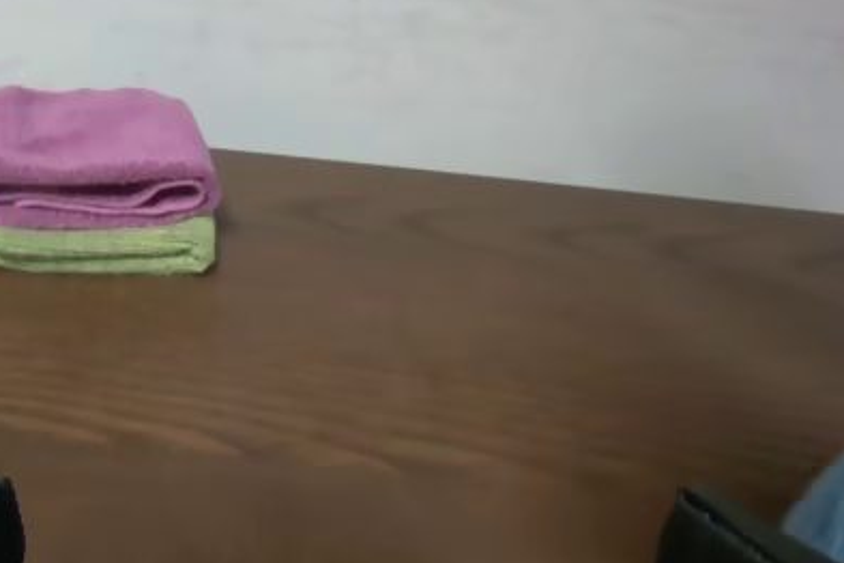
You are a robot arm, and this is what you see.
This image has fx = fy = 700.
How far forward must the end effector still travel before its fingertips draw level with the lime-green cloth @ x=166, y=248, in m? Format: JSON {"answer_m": 0.329}
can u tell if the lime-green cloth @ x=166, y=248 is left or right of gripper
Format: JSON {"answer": "left"}
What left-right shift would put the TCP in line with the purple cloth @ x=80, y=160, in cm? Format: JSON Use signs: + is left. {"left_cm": 15.7}
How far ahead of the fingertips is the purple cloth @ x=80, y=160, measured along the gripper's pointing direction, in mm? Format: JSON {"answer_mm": 344}
